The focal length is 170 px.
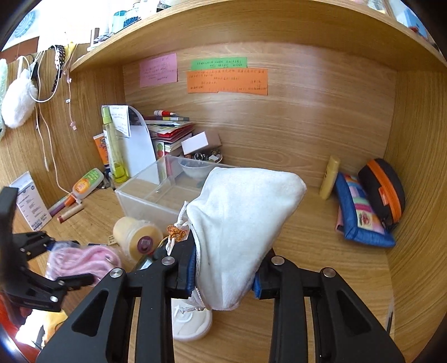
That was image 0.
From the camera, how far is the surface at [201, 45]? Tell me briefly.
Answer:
That's 31.5 cm.
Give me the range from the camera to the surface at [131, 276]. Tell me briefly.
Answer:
It's 6.7 cm away.
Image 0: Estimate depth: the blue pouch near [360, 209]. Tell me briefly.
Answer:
Around 22.8 cm.
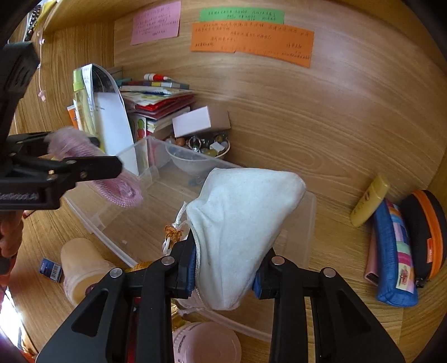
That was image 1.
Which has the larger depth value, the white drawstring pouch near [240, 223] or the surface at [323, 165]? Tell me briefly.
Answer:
The surface at [323, 165] is further.
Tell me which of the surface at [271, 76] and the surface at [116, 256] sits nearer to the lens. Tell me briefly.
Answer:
The surface at [116, 256] is closest.
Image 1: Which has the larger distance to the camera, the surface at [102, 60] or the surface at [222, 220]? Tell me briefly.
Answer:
The surface at [102, 60] is more distant.
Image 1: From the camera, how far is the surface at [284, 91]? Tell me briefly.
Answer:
That's 22.6 cm.
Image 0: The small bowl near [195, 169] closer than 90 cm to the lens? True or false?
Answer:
True.
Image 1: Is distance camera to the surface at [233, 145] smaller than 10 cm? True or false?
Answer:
False.
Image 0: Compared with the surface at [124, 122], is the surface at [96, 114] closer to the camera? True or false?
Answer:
False.
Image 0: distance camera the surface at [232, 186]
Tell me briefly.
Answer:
Its depth is about 10.6 cm.
